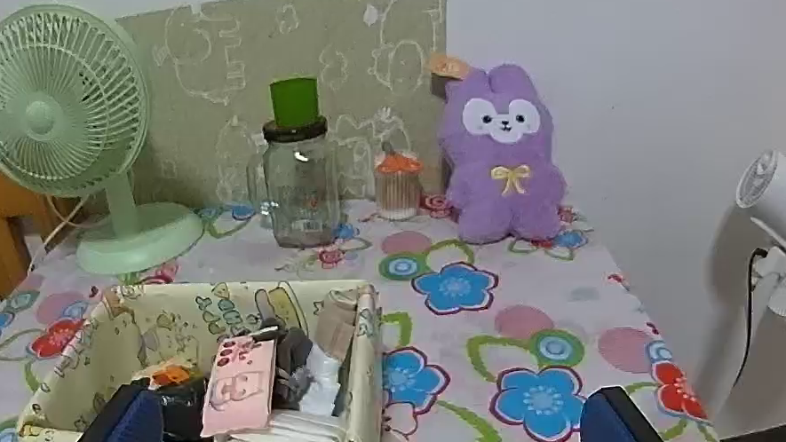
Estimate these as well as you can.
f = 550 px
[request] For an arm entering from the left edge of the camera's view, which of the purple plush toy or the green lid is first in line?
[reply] the green lid
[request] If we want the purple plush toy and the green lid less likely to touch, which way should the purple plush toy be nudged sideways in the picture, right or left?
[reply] right
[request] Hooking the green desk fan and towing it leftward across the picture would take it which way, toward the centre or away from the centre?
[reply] away from the centre
